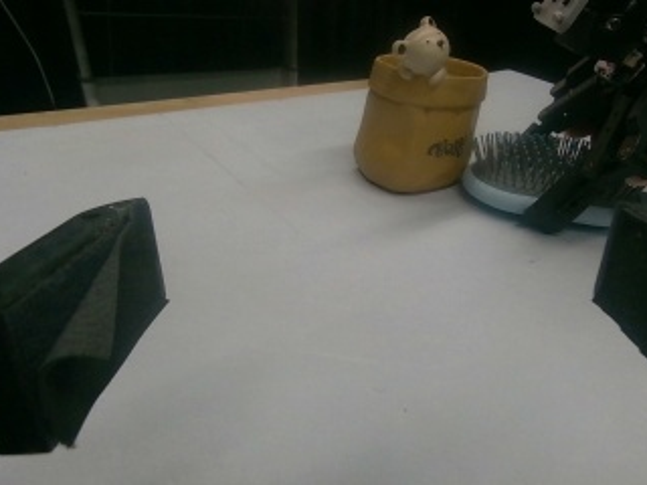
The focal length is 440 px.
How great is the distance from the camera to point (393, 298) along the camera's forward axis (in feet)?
0.877

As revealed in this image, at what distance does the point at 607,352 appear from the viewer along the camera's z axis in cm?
23.6

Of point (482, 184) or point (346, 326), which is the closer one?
point (346, 326)

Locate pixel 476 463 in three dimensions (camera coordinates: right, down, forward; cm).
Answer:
(6.6, 9.5, 18.3)

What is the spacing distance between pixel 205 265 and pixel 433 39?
222 millimetres

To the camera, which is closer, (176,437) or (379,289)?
(176,437)

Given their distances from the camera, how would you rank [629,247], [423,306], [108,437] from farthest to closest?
[423,306] > [108,437] > [629,247]

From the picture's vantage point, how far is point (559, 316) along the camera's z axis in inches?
10.19

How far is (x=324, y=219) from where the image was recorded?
0.335 m

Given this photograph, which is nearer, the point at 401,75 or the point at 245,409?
the point at 245,409

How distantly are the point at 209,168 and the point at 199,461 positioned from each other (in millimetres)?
261

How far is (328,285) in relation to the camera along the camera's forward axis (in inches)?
10.80

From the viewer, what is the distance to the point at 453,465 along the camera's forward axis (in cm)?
18.3

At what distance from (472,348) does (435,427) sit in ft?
0.185

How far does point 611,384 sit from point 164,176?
346 millimetres

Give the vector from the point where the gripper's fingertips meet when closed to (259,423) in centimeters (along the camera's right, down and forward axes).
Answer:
(-4.1, 8.5, 9.0)

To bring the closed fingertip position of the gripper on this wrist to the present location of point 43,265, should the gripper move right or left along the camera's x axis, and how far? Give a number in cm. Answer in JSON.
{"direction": "left", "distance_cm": 5.1}

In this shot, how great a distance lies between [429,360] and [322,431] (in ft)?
0.227

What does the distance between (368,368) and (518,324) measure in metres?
0.098

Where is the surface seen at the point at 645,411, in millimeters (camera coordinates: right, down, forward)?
(161, 84, 205)

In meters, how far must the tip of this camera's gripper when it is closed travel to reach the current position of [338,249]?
0.198

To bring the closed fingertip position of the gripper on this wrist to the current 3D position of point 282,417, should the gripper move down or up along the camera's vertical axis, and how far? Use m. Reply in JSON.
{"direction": "down", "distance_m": 0.084}

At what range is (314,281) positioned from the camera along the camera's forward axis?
276 mm

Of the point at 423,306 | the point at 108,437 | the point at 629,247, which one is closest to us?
the point at 629,247

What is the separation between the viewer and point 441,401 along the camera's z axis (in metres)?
0.208

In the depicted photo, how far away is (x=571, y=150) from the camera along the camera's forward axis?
355 millimetres

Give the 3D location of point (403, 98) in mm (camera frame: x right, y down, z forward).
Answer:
(62, -111, 333)
